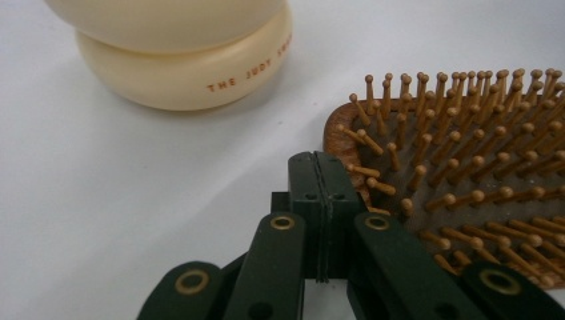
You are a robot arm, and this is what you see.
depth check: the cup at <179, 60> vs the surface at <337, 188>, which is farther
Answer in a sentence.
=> The cup at <179, 60> is further.
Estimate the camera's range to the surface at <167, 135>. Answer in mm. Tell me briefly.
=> 134 millimetres.
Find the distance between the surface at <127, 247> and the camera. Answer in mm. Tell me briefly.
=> Approximately 107 millimetres.
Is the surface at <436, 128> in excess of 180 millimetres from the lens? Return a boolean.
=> False
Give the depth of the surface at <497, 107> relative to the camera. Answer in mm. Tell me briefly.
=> Somewhere near 102 millimetres.
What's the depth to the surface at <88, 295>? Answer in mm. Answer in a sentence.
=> I'd say 98 millimetres.
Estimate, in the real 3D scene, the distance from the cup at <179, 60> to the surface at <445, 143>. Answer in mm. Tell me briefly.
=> Somewhere around 103 millimetres.
